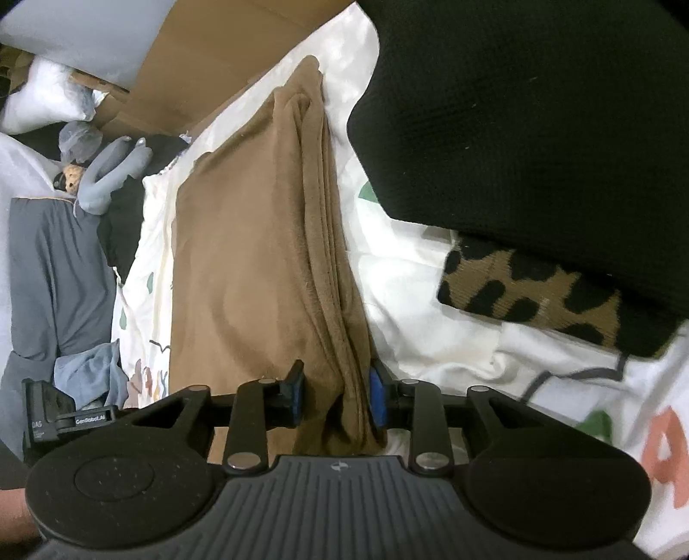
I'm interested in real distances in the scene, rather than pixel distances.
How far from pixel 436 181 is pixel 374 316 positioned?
7.2 cm

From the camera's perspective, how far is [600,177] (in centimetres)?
6.1

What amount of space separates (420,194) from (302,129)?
136mm

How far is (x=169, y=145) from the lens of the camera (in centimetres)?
70.3

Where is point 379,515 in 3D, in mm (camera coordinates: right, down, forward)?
(6, 35, 42)

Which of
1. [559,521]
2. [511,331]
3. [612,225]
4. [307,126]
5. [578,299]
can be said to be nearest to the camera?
[559,521]

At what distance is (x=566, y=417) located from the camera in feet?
0.30

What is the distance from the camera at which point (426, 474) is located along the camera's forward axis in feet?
0.17

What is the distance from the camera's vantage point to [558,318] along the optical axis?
9.2cm

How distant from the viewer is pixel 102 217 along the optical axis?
0.71 metres

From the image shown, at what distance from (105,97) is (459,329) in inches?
38.03

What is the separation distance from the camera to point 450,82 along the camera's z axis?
0.08m

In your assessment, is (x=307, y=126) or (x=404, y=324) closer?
(x=404, y=324)

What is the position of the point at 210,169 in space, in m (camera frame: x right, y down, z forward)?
(-0.131, -0.124, 0.287)

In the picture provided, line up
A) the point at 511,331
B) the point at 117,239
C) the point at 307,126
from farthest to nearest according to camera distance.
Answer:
the point at 117,239, the point at 307,126, the point at 511,331

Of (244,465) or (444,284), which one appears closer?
(244,465)

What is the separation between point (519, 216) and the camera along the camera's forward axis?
0.09 m

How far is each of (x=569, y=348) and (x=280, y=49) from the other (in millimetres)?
522

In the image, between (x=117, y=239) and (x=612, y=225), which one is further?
(x=117, y=239)

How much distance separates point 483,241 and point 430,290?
0.04m

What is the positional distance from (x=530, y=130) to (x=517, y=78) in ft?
0.05

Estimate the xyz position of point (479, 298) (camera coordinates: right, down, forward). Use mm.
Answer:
(51, 2, 112)

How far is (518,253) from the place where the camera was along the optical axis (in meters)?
0.10
